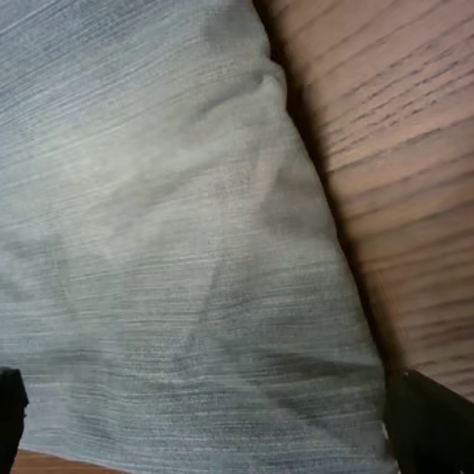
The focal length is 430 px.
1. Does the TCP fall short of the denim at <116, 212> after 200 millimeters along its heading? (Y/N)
N.
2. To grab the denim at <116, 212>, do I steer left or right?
left
